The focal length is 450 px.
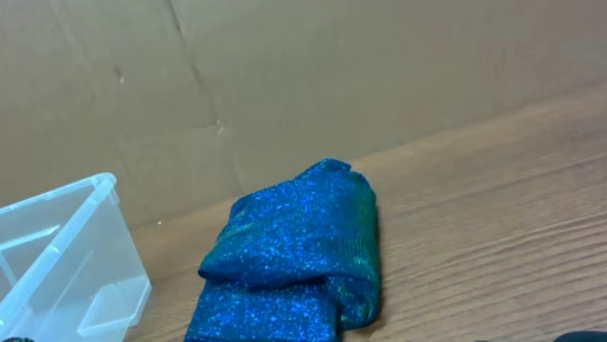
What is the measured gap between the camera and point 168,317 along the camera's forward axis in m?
0.429

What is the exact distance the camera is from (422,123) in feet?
2.051

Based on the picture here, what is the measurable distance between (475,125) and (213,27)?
0.360 metres

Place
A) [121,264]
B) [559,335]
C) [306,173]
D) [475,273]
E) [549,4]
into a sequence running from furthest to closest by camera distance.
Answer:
1. [549,4]
2. [306,173]
3. [121,264]
4. [475,273]
5. [559,335]

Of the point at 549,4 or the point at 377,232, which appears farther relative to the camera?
the point at 549,4

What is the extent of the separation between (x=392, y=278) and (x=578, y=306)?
13.1 cm

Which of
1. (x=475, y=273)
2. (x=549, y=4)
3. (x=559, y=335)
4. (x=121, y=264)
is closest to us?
(x=559, y=335)

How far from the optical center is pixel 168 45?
56.7cm

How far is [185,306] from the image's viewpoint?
43.8 centimetres

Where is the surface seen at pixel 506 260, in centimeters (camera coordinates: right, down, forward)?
(15.8, 7.1, 37.4)

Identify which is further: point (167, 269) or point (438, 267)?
point (167, 269)

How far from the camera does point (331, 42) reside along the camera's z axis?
0.579 m

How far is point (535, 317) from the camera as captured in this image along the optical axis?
0.315 meters

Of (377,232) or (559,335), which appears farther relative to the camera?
(377,232)

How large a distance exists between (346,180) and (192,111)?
244 mm

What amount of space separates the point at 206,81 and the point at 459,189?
1.093 feet

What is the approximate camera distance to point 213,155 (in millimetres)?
626

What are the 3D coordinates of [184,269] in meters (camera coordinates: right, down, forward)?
(-0.140, 0.114, 0.509)

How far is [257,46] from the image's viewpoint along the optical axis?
57.5 cm

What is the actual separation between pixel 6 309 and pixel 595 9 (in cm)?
67.5

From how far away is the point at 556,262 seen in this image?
1.172ft

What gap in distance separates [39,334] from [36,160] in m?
0.401

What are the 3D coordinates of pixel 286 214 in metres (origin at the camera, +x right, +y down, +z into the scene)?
(-0.016, 0.041, 0.416)
